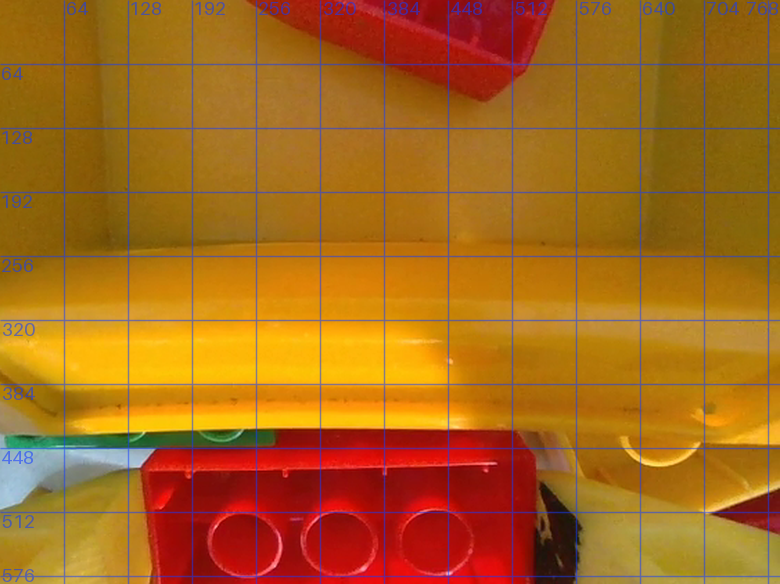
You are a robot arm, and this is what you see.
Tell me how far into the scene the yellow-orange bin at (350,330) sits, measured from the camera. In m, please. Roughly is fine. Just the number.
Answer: 0.07
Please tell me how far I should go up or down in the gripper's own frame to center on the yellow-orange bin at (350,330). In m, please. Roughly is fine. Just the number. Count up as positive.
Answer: 0.04
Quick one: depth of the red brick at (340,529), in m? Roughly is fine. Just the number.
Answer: 0.09
